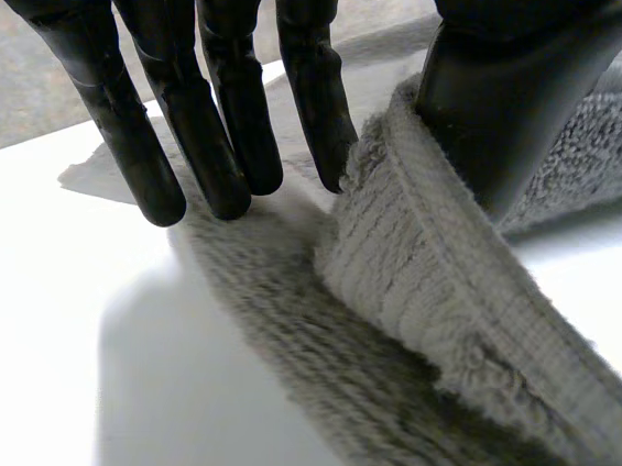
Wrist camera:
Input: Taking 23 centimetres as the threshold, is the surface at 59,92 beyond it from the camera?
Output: Yep.
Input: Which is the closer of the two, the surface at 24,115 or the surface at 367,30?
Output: The surface at 24,115.
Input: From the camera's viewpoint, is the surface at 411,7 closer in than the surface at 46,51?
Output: Nope.
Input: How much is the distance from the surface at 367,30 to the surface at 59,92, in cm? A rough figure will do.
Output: 49 centimetres.
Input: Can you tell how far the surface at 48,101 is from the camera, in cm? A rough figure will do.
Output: 58 centimetres.
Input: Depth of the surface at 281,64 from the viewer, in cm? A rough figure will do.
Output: 65 centimetres.
